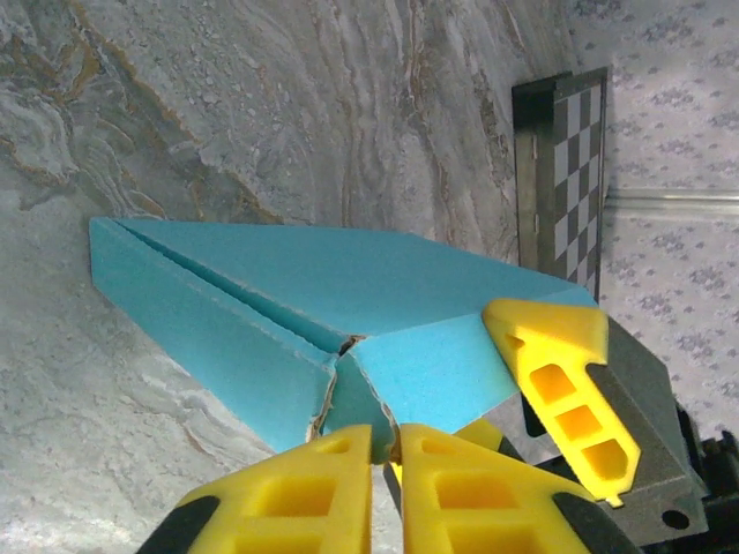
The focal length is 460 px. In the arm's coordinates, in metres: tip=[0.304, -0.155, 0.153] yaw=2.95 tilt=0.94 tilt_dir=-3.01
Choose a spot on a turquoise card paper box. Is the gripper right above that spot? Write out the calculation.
Turquoise card paper box: pixel (290, 290)
Spot straight below the gripper: (286, 408)
Error right in the picture ≈ 0.014 m
Error up in the picture ≈ 0.025 m
Picture right, in the arm's axes = (cos(yaw), sin(yaw)) = (cos(2.95), sin(2.95)) = (-0.982, 0.190)
Picture up, in the arm's axes = (-sin(yaw), cos(yaw)) = (-0.190, -0.982)
Move = error right × picture right + error up × picture up = 0.014 × (-0.982, 0.190) + 0.025 × (-0.190, -0.982) = (-0.018, -0.022) m
Target = tip + move = (0.304, -0.155) + (-0.018, -0.022) = (0.286, -0.177) m
Length of the move = √((-0.018)² + (-0.022)²) = 0.028 m
Lined up (within 0.02 m)? 0.028 ≥ 0.02, so no
